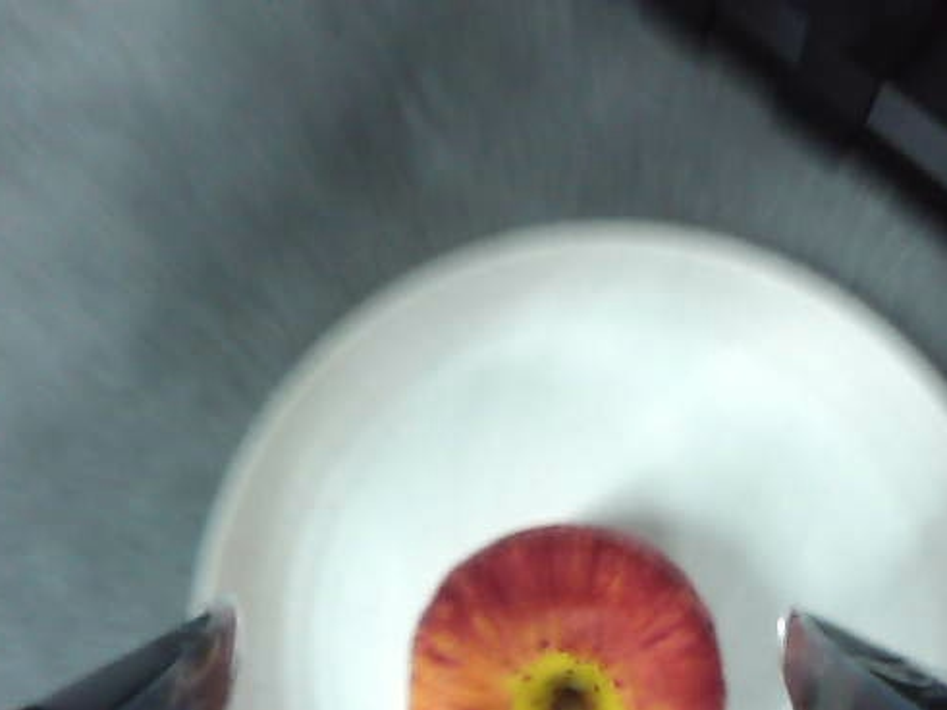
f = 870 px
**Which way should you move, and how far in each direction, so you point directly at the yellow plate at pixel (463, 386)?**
left by 1.4 cm / up by 0.5 cm

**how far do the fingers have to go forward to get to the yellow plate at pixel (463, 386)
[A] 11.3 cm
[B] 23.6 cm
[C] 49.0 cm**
A

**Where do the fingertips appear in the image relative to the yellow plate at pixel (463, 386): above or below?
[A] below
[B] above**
A

